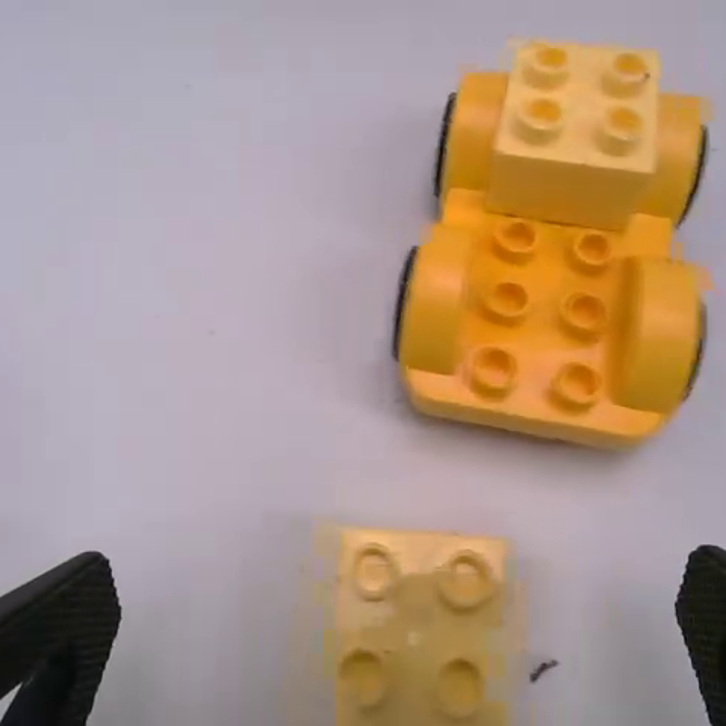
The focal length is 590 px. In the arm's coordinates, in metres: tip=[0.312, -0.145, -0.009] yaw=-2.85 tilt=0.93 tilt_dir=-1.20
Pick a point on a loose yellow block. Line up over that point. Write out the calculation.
Loose yellow block: pixel (416, 623)
Where the gripper would land: (406, 590)
Gap right in the image ≈ 0.001 m
Gap up in the image ≈ -0.006 m
Image right, in the arm's axes = (cos(yaw), sin(yaw)) = (cos(-2.85), sin(-2.85)) = (-0.958, -0.287)
Image up, in the arm's axes = (-sin(yaw), cos(yaw)) = (0.287, -0.958)
Move = gap right * image right + gap up * image up = 0.001 * (-0.958, -0.287) + (-0.006) * (0.287, -0.958) = (-0.003, 0.005) m
Goal = tip + move = (0.312, -0.145) + (-0.003, 0.005) = (0.309, -0.140) m
Distance to move = sqrt((-0.003)^2 + 0.005^2) = 0.006 m
Already lined up (within 0.02 m)? 0.006 < 0.02, so yes
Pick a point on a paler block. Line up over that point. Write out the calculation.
Paler block: pixel (572, 144)
Where the gripper would land: (406, 590)
Gap right in the image ≈ 0.037 m
Gap up in the image ≈ 0.082 m
Image right, in the arm's axes = (cos(yaw), sin(yaw)) = (cos(-2.85), sin(-2.85)) = (-0.958, -0.287)
Image up, in the arm's axes = (-sin(yaw), cos(yaw)) = (0.287, -0.958)
Move = gap right * image right + gap up * image up = 0.037 * (-0.958, -0.287) + 0.082 * (0.287, -0.958) = (-0.012, -0.089) m
Goal = tip + move = (0.312, -0.145) + (-0.012, -0.089) = (0.300, -0.234) m
Distance to move = sqrt((-0.012)^2 + (-0.089)^2) = 0.090 m
Already lined up (within 0.02 m)? 0.090 >= 0.02, so no
